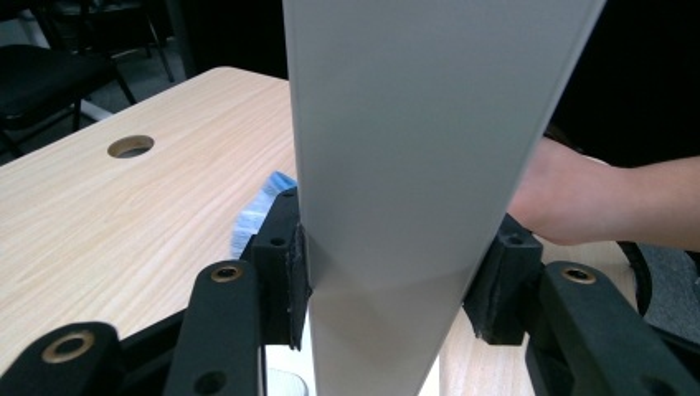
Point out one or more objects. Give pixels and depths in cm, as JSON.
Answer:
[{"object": "cloth", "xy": [256, 212], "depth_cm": 32.6}]

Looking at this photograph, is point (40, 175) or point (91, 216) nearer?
point (91, 216)

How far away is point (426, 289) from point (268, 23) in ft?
4.15

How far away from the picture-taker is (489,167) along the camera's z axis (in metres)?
0.07

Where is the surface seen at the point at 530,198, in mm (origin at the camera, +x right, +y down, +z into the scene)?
(105, 0, 207)

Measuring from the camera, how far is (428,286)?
87 millimetres

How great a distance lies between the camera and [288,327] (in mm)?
79

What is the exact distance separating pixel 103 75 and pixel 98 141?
2.690ft

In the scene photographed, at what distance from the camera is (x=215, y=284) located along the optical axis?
0.217 ft

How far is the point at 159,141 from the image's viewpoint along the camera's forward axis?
424mm

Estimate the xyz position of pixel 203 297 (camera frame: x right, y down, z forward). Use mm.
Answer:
(-25, 17, 62)

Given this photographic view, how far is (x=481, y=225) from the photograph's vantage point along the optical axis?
0.243 ft

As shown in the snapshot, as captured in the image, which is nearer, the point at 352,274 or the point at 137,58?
the point at 352,274

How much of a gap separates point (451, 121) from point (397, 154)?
1.1cm

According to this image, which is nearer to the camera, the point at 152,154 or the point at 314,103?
the point at 314,103

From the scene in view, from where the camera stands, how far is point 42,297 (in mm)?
261

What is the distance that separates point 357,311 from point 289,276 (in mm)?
28

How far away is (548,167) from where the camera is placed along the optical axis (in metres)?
0.21
